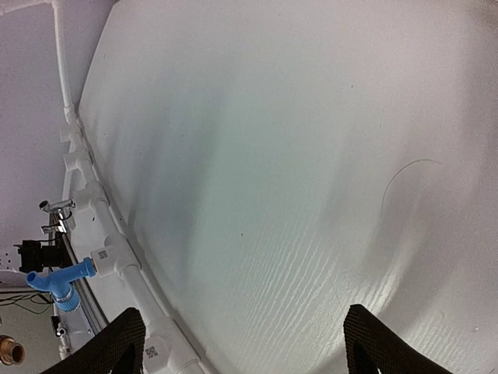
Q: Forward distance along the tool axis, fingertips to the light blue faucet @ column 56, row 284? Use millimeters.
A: That'd be 125 mm.
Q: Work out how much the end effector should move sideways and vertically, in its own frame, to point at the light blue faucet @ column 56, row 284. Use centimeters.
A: Move the gripper 23.8 cm left and 14.1 cm down.
